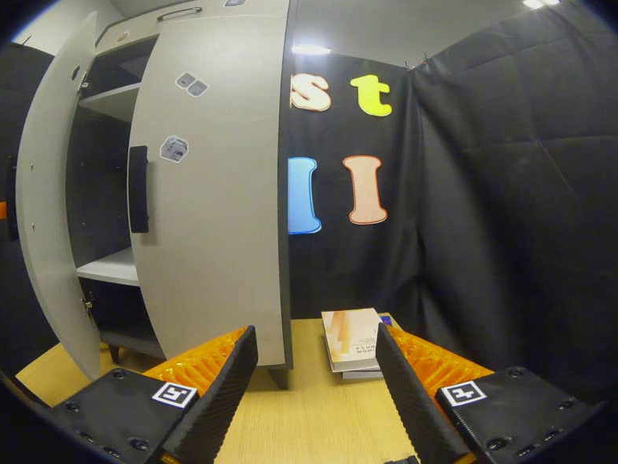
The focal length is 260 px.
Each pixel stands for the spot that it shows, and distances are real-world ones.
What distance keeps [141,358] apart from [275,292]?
0.559 metres

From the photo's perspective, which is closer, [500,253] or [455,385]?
[455,385]

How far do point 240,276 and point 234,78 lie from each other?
0.383 metres

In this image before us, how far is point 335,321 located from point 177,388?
737 millimetres

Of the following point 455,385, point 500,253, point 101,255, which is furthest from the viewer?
point 500,253

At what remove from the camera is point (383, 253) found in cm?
108.2

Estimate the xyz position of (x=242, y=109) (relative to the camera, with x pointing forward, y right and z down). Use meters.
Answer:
(0.357, -0.110, -0.222)

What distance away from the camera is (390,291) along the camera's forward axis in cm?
110.9

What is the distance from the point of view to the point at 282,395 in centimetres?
49.9

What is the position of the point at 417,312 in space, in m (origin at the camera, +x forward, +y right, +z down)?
(1.067, 0.506, 0.438)

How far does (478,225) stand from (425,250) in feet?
1.058

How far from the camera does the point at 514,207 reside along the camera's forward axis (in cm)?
59.0

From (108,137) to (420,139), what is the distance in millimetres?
1232

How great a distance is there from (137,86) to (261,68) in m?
0.274

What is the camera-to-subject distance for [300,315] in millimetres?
1047

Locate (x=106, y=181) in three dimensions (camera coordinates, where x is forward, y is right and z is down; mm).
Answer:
(570, -615, -165)

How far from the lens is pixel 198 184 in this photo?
0.368 meters

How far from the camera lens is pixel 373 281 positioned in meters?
1.092

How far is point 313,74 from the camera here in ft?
3.053

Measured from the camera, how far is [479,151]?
2.307 ft

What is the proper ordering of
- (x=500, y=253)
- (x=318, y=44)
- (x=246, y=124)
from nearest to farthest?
1. (x=246, y=124)
2. (x=500, y=253)
3. (x=318, y=44)

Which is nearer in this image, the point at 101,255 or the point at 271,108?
the point at 271,108

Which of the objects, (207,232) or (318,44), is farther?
(318,44)
